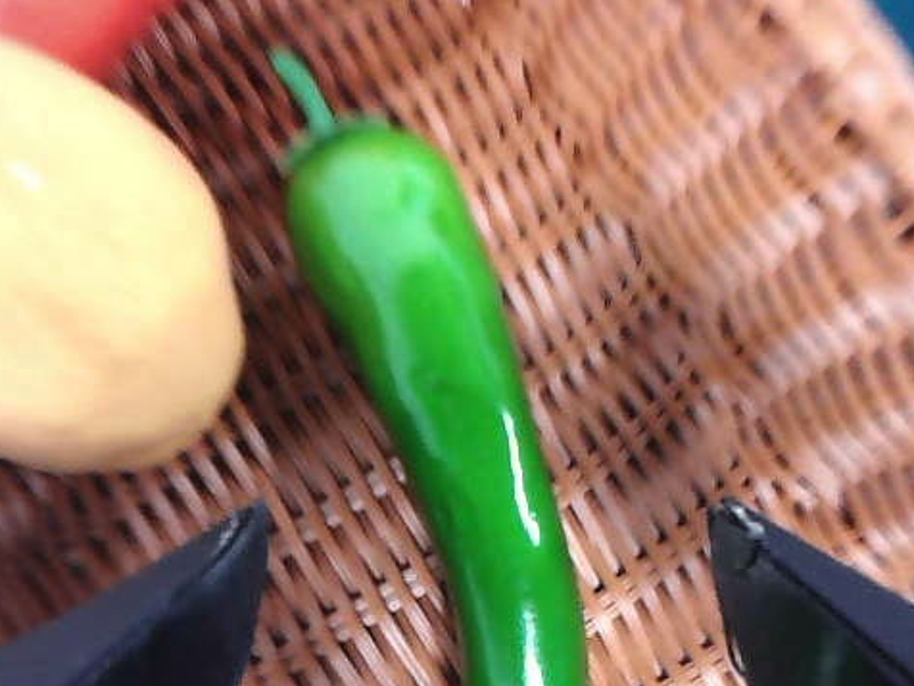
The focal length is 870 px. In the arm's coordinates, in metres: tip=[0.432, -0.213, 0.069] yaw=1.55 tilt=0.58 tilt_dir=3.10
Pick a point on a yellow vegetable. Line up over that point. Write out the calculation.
Yellow vegetable: at (27, 260)
Going straight down, the gripper lands at: (490, 533)
Gap right in the picture ~ -0.067 m
Gap up in the picture ~ 0.039 m
Picture right, in the arm's axes = (cos(yaw), sin(yaw)) = (cos(1.55), sin(1.55)) = (0.021, 1.000)
Picture up, in the arm's axes = (-sin(yaw), cos(yaw)) = (-1.000, 0.021)
Move = gap right * picture right + gap up * picture up = -0.067 * (0.021, 1.000) + 0.039 * (-1.000, 0.021) = (-0.040, -0.066) m
Target = tip + move = (0.432, -0.213) + (-0.040, -0.066) = (0.392, -0.279) m
Length of the move = sqrt((-0.040)**2 + (-0.066)**2) = 0.077 m
Lined up already (within 0.02 m)? 0.077 >= 0.02, so no
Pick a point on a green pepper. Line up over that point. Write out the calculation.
Green pepper: at (450, 471)
Going straight down, the gripper lands at: (490, 533)
Gap right in the picture ~ -0.007 m
Gap up in the picture ~ 0.011 m
Picture right, in the arm's axes = (cos(yaw), sin(yaw)) = (cos(1.55), sin(1.55)) = (0.021, 1.000)
Picture up, in the arm's axes = (-sin(yaw), cos(yaw)) = (-1.000, 0.021)
Move = gap right * picture right + gap up * picture up = -0.007 * (0.021, 1.000) + 0.011 * (-1.000, 0.021) = (-0.011, -0.007) m
Target = tip + move = (0.432, -0.213) + (-0.011, -0.007) = (0.421, -0.220) m
Length of the move = sqrt((-0.011)**2 + (-0.007)**2) = 0.013 m
Lined up already (within 0.02 m)? 0.013 < 0.02, so yes
